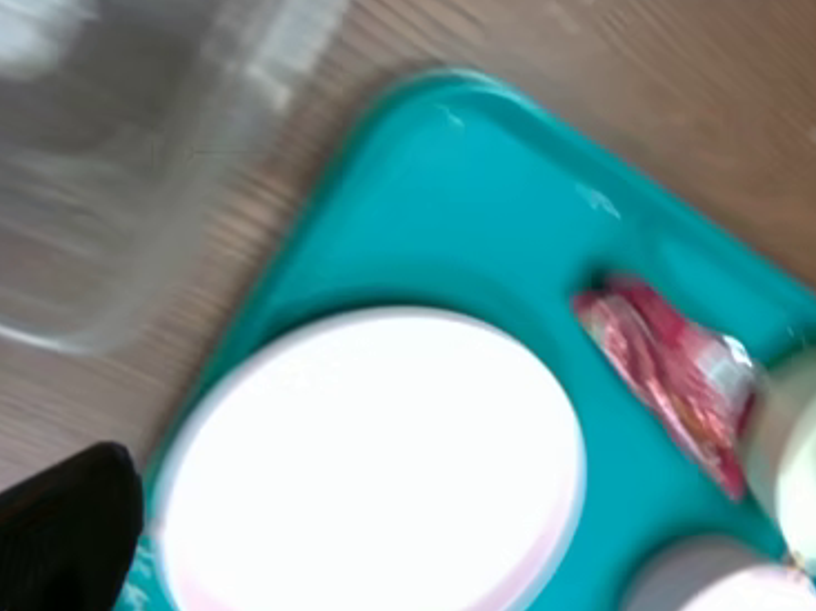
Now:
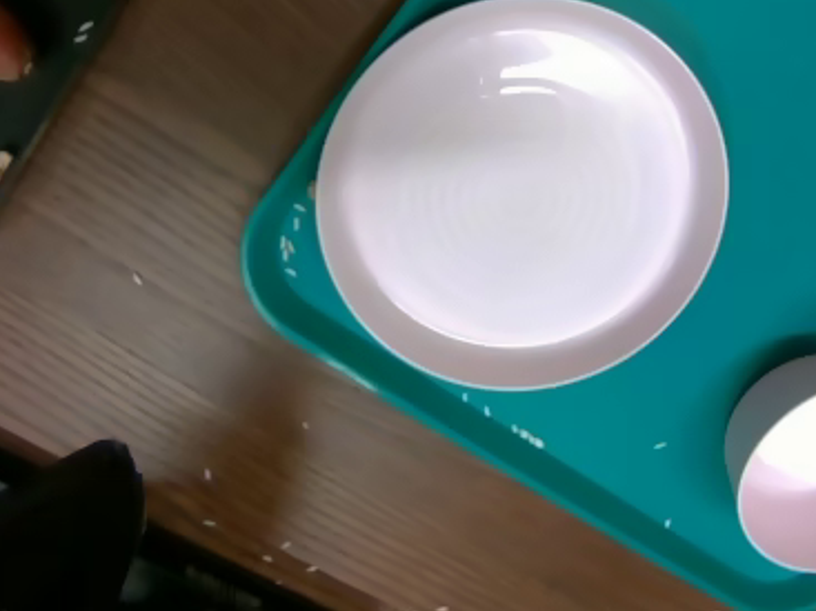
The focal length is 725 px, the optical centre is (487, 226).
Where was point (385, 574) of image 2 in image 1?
out of view
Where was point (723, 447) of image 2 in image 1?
out of view
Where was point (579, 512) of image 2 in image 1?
out of view
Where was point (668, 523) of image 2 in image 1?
out of view
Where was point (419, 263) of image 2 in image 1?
[283, 568]
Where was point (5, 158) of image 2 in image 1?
out of view
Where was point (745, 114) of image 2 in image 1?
[583, 352]
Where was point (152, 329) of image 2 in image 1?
out of view
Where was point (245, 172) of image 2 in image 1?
hidden
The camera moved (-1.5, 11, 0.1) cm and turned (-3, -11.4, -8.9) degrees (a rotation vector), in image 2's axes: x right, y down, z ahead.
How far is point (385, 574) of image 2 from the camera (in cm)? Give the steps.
Match in image 1: out of view, so can't triangulate
Depth by eye ≈ 41.7 cm
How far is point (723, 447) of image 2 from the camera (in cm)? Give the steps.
Match in image 1: out of view, so can't triangulate
Depth by eye ≈ 40.7 cm
